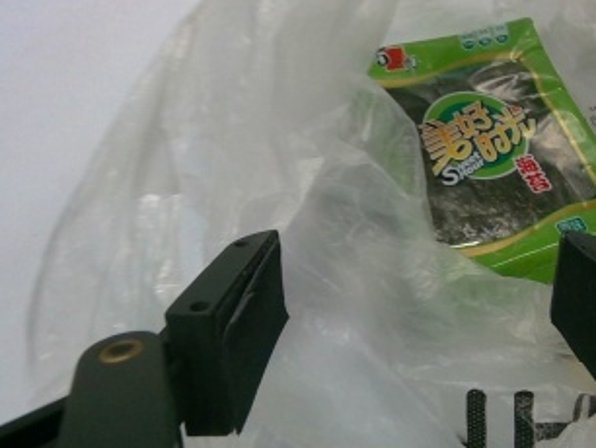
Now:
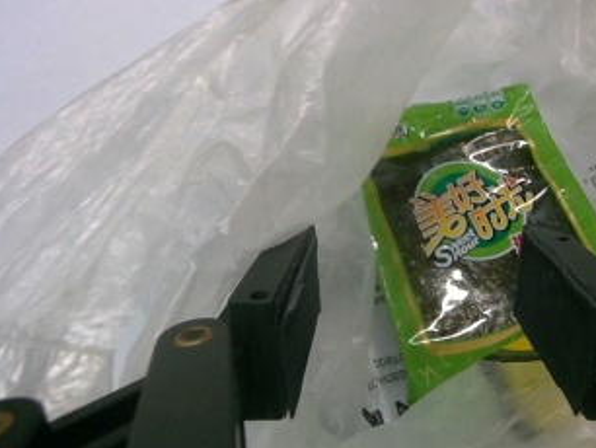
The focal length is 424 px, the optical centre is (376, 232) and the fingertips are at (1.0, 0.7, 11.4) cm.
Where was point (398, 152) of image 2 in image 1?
[406, 83]
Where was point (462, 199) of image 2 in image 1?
[468, 126]
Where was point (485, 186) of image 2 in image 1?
[490, 114]
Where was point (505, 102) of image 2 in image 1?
[509, 36]
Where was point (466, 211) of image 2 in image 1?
[471, 136]
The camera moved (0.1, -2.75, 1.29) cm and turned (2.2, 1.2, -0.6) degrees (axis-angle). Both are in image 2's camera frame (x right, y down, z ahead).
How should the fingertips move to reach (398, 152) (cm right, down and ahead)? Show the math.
Match in image 1: (406, 83)
Lens distortion: small
Without the rotation = (406, 83) rotated by (-2.2, -1.2, 0.6) degrees = (398, 102)
Shift in y = 102 - 152 = -50 px
Pixels from centre = 102 - 232 = -130 px
Depth = (focal length × move down - pixels from centre × move ahead) / shift = (424 × (-2.75) - (-130) × 1.29) / (-50) = (-1166 - (-167.7)) / (-50) = -998.3 / (-50) = 20.0 cm
Right of the camera = (x - centre x) × depth / focal length = (398 - 376) × 20.0 / 424 = 1.0 cm
Down from the camera = (y - centre y) × depth / focal length = (152 - 232) × 20.0 / 424 = -3.8 cm
Offset = (right, down, depth) - fingertips = (1.0, -3.8, 20.0) - (1.0, 0.7, 11.4) = (0.0, -4.5, 8.6) cm
Is that point where the fingertips would close? no
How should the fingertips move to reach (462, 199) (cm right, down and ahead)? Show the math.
Match in image 1: (468, 126)
Lens distortion: small
Without the rotation = (468, 126) rotated by (-2.2, -1.2, 0.6) degrees = (459, 144)
Shift in y = 144 - 199 = -55 px
Pixels from centre = 144 - 232 = -88 px
Depth = (focal length × move down - pixels from centre × move ahead) / shift = (424 × (-2.75) - (-88) × 1.29) / (-55) = (-1166 - (-113.52)) / (-55) = -1052.48 / (-55) = 19.1 cm
Right of the camera = (x - centre x) × depth / focal length = (462 - 376) × 19.1 / 424 = 3.9 cm
Down from the camera = (y - centre y) × depth / focal length = (199 - 232) × 19.1 / 424 = -1.5 cm
Offset = (right, down, depth) - fingertips = (3.9, -1.5, 19.1) - (1.0, 0.7, 11.4) = (2.9, -2.2, 7.7) cm
Is that point where the fingertips would close? no
